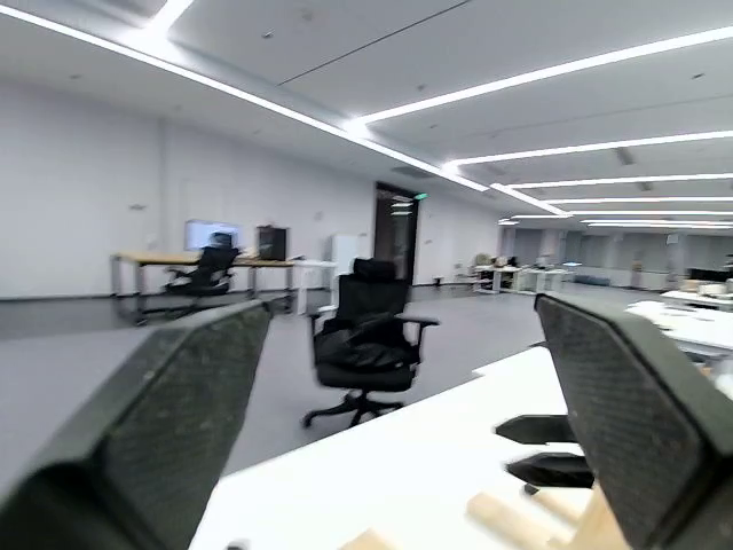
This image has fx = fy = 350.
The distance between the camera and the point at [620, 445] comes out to 6.5 cm.
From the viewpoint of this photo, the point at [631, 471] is 6.2 cm away.
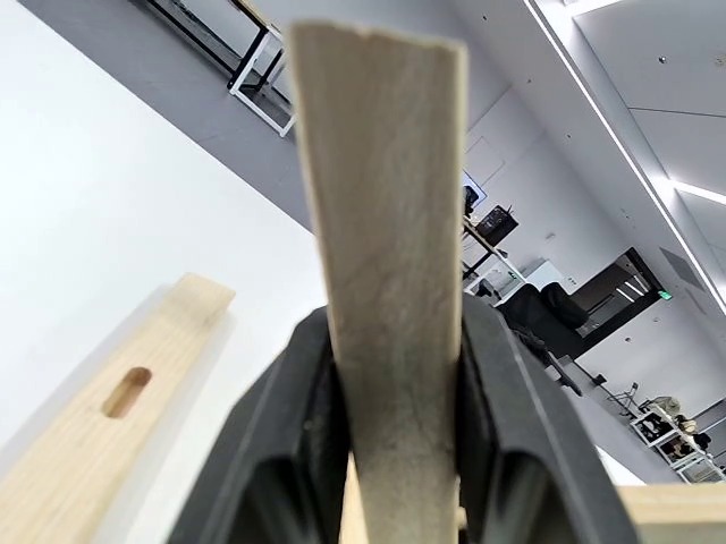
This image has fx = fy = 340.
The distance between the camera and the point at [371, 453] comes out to 7.0 cm.
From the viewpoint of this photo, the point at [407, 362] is 6.2 cm away.
